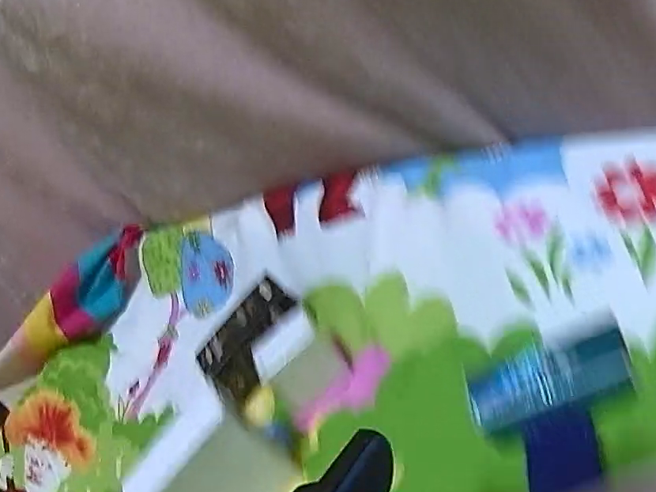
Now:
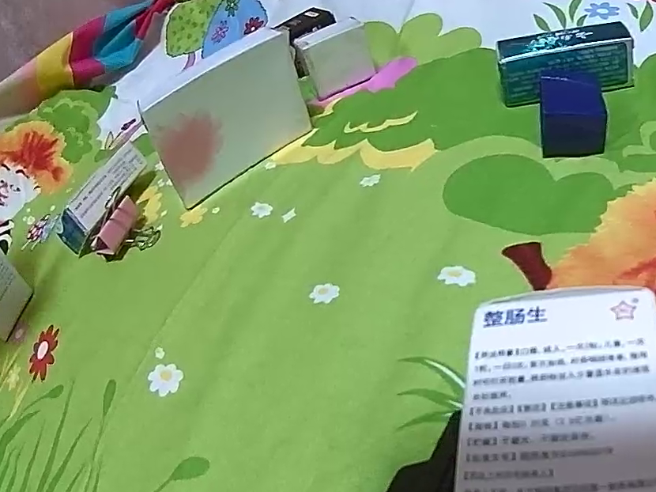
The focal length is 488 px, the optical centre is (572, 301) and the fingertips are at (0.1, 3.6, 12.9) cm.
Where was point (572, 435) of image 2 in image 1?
out of view
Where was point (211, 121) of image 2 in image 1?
out of view
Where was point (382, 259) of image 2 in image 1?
out of view
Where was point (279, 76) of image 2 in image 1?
[245, 451]
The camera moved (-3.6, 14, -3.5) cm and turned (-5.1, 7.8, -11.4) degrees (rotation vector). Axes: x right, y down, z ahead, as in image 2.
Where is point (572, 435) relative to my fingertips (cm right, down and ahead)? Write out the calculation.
Same point in image 1: out of view, so can't triangulate
Depth ~ 8.5 cm
Right of the camera = (x - centre x) * depth / focal length = (572 - 572) * 8.5 / 488 = 0.0 cm
Down from the camera = (y - centre y) * depth / focal length = (435 - 301) * 8.5 / 488 = 2.3 cm
From the fingertips = (right, down, depth) - fingertips = (0.0, 2.3, 8.5) - (0.1, 3.6, 12.9) = (-0.1, -1.3, -4.4) cm
Between the fingers? no
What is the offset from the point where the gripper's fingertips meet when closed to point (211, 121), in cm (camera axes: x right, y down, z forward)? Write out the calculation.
Same point in image 1: out of view, so can't triangulate
Depth ~ 18.5 cm
Right of the camera ~ -18.4 cm
Down from the camera ~ -9.2 cm
From the fingertips = (right, down, depth) - fingertips = (-18.4, -9.2, 18.5) - (0.1, 3.6, 12.9) = (-18.5, -12.8, 5.6) cm
Between the fingers? no
